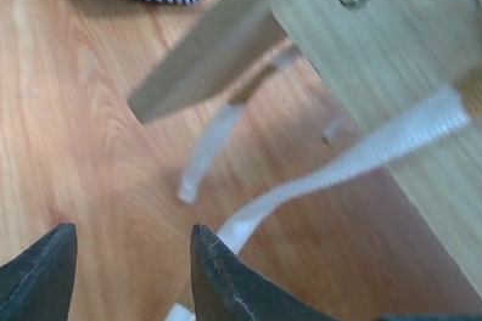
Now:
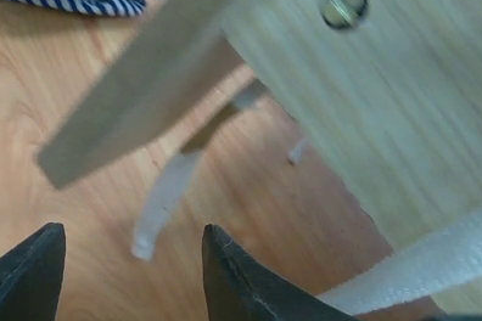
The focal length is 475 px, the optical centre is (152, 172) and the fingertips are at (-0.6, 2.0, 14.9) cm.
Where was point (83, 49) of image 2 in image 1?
[145, 30]
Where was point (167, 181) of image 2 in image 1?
[214, 131]
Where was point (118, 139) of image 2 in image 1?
[188, 88]
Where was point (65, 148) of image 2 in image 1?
[151, 90]
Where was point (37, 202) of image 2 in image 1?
[110, 149]
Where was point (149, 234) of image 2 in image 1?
[194, 179]
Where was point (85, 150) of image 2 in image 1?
[166, 92]
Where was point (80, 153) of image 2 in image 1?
[163, 94]
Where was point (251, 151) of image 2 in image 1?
[288, 125]
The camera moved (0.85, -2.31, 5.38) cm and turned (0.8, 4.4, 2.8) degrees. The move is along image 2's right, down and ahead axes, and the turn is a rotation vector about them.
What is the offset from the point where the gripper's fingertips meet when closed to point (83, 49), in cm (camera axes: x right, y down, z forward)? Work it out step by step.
Match in image 1: (145, 30)
Lens distortion: small
Without the rotation = (145, 30) rotated by (-0.8, -4.4, -2.8) degrees = (102, 38)
Disparity in x = 102 − 83 = 19 px
Pixels from centre = 102 − 152 = -50 px
Depth = (focal length × move right − pixels from centre × move ahead) / disparity = (475 × 0.85 − (-50) × 5.38) / 19 = (403.75 − (-269)) / 19 = 672.75 / 19 = 35.4 cm
Right of the camera = (x − centre x) × depth / focal length = (83 − 152) × 35.4 / 475 = -5.1 cm
Down from the camera = (y − centre y) × depth / focal length = (49 − 172) × 35.4 / 475 = -9.2 cm
From the fingertips = (right, down, depth) − fingertips = (-5.1, -9.2, 35.4) − (-0.6, 2.0, 14.9) = (-4.5, -11.2, 20.5) cm
If I closed now, would that point be between the fingertips? no
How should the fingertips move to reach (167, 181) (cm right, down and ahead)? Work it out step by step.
Match in image 1: (214, 131)
Lens distortion: small
Without the rotation = (214, 131) rotated by (-0.8, -4.4, -2.8) degrees = (175, 136)
Disparity in y = 136 − 181 = -45 px
Pixels from centre = 136 − 172 = -36 px
Depth = (focal length × move down − pixels from centre × move ahead) / disparity = (475 × (-2.31) − (-36) × 5.38) / (-45) = (-1097.25 − (-193.68)) / (-45) = -903.57 / (-45) = 20.1 cm
Right of the camera = (x − centre x) × depth / focal length = (167 − 152) × 20.1 / 475 = 0.6 cm
Down from the camera = (y − centre y) × depth / focal length = (181 − 172) × 20.1 / 475 = 0.4 cm
From the fingertips = (right, down, depth) − fingertips = (0.6, 0.4, 20.1) − (-0.6, 2.0, 14.9) = (1.2, -1.6, 5.2) cm
If I closed now, would that point be between the fingertips? no
